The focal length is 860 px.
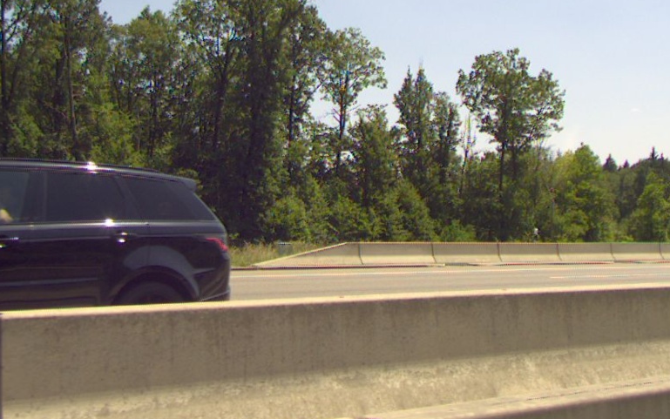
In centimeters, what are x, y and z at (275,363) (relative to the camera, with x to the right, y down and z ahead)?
(-36, 89, 515)

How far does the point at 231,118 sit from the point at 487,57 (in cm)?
3016

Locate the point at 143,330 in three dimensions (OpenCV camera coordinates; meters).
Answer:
(-1.04, 0.64, 4.57)

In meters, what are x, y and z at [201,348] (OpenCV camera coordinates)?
(-0.76, 0.76, 4.84)

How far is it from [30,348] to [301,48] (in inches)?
2658

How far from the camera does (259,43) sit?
193ft

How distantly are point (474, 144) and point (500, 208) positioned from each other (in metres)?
6.14

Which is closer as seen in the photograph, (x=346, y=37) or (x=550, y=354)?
(x=550, y=354)

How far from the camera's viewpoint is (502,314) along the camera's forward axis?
6402 mm

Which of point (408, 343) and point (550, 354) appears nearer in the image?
point (408, 343)

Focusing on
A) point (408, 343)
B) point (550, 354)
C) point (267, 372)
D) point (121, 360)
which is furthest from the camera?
point (550, 354)

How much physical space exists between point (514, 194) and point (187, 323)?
77.4m

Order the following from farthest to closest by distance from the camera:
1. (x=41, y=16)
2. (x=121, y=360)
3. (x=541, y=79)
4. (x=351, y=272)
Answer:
(x=541, y=79) > (x=41, y=16) > (x=351, y=272) > (x=121, y=360)

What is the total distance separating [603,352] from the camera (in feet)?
23.0

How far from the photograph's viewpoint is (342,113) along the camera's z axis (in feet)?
252

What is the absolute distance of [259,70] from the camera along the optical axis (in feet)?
192

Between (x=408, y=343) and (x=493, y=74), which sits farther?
(x=493, y=74)

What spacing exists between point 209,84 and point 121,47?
424 inches

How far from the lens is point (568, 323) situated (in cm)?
680

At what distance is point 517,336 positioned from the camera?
6492mm

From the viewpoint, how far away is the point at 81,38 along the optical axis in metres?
59.0

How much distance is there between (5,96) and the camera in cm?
5264

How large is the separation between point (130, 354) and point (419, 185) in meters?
71.7
